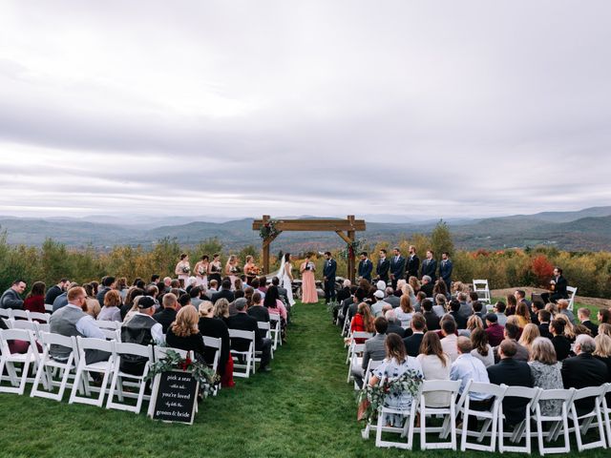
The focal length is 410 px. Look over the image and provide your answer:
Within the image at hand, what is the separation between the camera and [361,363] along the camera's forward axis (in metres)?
6.52

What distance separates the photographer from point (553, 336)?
659 centimetres

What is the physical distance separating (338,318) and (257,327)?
172 inches

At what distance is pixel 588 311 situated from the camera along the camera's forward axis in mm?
7617

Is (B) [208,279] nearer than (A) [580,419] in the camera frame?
No

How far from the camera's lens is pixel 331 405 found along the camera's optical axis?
6.20 m

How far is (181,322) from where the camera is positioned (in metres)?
5.66

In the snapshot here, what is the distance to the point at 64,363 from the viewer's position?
617cm

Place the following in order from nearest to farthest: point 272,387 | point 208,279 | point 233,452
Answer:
point 233,452 → point 272,387 → point 208,279

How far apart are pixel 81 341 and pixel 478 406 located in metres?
5.26

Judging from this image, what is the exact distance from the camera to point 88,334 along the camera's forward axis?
614 centimetres

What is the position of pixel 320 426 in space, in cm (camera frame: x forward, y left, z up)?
(546, -20, -262)

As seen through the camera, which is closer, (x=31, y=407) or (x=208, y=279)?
(x=31, y=407)

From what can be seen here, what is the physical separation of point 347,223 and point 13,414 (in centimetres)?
1262

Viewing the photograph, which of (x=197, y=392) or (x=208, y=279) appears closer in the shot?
(x=197, y=392)

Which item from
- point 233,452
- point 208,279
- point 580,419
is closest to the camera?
point 233,452

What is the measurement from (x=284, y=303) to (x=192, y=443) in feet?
22.3

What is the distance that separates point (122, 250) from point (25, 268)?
533 cm

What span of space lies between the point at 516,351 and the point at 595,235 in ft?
285

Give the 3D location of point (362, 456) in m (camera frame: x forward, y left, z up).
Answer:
(4.71, -0.65, -2.59)

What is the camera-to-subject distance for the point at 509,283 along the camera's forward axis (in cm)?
2048

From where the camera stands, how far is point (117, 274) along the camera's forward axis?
1855 centimetres

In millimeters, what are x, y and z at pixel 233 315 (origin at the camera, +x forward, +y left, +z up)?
(7871, 1372, -1645)
